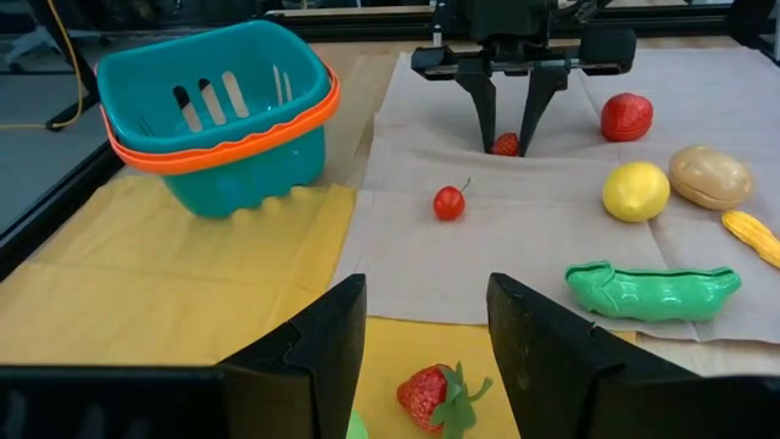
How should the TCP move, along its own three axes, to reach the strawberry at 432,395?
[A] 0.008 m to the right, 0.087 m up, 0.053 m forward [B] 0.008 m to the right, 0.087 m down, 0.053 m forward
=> [B]
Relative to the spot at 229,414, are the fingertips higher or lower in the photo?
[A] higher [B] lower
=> [A]
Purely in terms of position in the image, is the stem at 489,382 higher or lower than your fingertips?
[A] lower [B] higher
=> [A]
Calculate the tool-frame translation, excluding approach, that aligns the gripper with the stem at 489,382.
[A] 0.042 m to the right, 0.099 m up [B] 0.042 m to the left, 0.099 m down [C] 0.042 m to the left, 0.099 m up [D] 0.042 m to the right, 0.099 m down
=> [D]
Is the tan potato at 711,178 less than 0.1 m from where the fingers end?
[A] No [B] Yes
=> [A]
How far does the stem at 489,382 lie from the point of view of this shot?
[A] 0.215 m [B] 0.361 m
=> [A]
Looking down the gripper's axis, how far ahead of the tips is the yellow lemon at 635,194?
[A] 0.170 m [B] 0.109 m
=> [A]
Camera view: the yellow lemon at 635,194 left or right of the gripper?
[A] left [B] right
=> [B]
